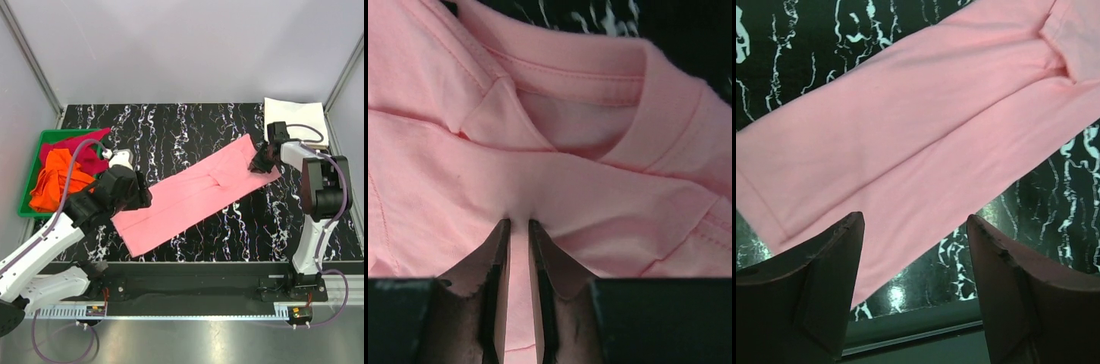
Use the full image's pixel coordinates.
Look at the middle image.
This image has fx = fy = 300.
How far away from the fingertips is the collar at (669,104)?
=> 8.6 centimeters
